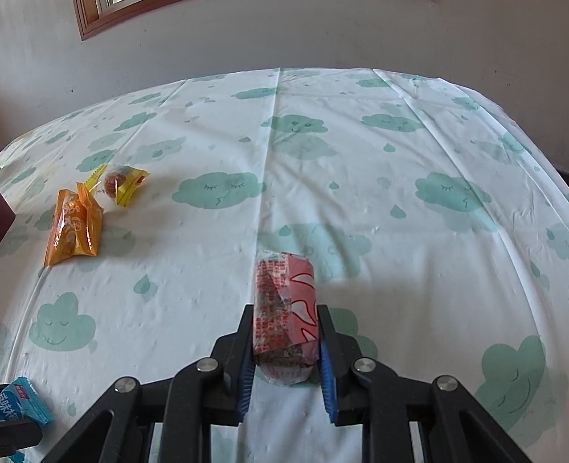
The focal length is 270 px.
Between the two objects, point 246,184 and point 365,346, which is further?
point 246,184

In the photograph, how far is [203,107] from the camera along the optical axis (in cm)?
32.7

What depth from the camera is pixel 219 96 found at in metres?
0.349

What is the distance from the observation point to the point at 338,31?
0.843 meters

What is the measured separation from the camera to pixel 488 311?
0.119 metres

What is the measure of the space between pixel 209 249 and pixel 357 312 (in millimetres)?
94

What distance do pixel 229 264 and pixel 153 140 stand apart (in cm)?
20.9

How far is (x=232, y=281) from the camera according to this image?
0.481 ft

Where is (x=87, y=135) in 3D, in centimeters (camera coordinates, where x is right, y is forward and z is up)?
(-31.0, 33.2, 15.4)

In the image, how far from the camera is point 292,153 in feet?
0.751

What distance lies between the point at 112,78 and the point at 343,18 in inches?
42.08

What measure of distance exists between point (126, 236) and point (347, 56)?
108.5cm

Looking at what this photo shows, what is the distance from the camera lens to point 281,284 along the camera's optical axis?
107mm

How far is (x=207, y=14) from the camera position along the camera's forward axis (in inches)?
31.79

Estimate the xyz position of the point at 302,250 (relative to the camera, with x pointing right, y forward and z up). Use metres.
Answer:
(0.011, 0.158, -0.011)

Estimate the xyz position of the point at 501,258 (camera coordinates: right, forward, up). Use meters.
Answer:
(0.146, 0.142, -0.017)

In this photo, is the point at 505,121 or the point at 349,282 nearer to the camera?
the point at 349,282

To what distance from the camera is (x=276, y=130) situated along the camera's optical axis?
0.855ft

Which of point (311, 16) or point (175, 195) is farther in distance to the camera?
point (311, 16)

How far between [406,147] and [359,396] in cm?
22.7

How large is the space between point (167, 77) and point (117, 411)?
1292 millimetres

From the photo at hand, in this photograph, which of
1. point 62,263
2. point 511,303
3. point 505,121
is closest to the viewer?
point 511,303

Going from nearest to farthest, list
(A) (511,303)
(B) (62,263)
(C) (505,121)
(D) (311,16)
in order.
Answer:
(A) (511,303), (B) (62,263), (C) (505,121), (D) (311,16)
